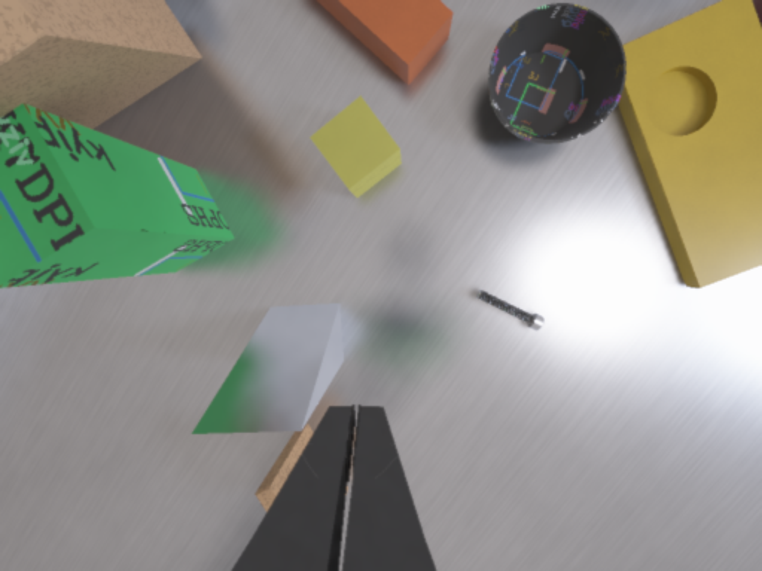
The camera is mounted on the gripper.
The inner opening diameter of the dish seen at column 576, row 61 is 6.2 cm.
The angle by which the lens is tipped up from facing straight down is 7 degrees.
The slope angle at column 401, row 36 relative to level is 0 degrees.
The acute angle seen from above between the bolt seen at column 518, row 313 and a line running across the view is 26 degrees.
